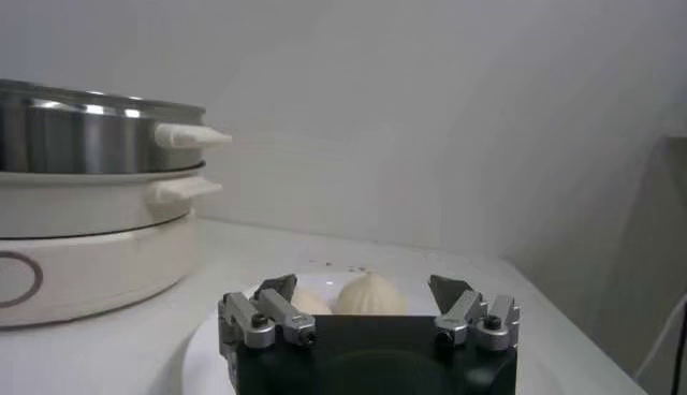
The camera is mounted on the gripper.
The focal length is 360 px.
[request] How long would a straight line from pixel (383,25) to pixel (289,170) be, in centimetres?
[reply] 31.5
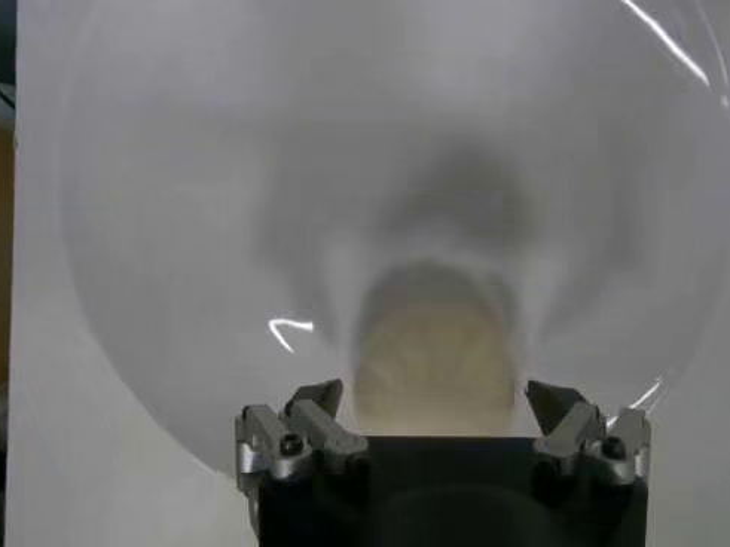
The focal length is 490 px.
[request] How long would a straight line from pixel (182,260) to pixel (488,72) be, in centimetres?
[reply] 17.9
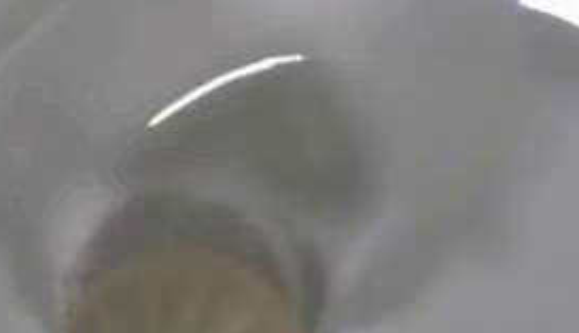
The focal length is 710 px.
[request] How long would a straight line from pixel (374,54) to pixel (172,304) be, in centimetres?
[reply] 10.6
